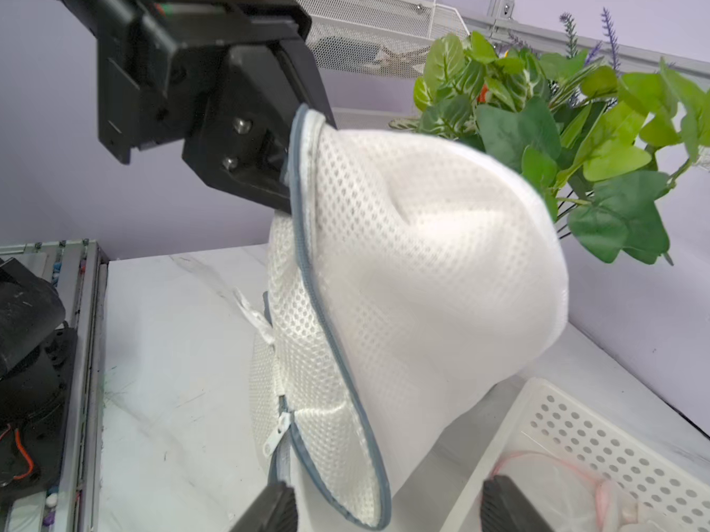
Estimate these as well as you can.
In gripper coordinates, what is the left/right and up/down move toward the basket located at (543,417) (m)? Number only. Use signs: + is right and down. [+0.190, +0.233]
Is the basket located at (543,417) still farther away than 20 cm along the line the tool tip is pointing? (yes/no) Yes
